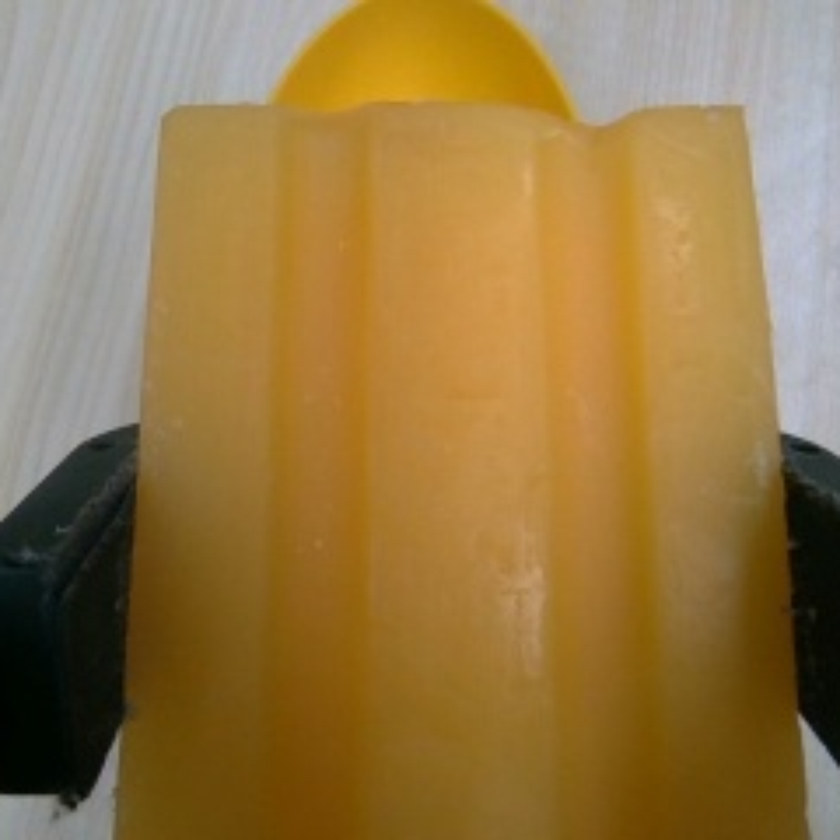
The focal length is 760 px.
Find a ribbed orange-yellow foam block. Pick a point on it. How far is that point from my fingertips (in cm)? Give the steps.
Where the fingertips would meet: pixel (439, 470), depth ≈ 11.4 cm
Ribbed orange-yellow foam block: pixel (460, 635), depth ≈ 7.2 cm
Ahead = object depth − fingertip depth = 7.2 − 11.4 = -4.2 cm
Right of the fingertips ≈ -0.1 cm
Down from the fingertips ≈ 1.3 cm
Straight-line distance = √(ahead² + right² + down²) = √((-4.2)² + (-0.1)² + 1.3²) = 4.4 cm
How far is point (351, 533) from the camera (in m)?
0.075
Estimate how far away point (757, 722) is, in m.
0.073
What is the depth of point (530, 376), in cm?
7.7
